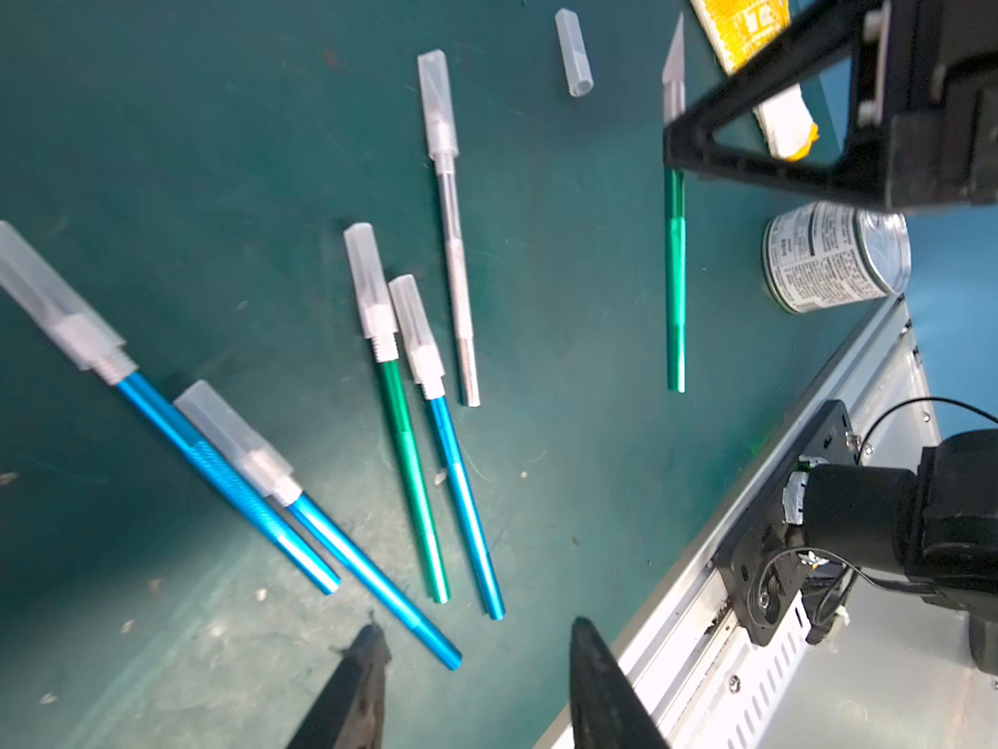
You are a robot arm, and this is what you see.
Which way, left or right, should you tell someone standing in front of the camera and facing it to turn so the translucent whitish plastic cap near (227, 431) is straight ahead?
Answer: right
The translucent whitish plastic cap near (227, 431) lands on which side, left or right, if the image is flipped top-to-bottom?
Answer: left
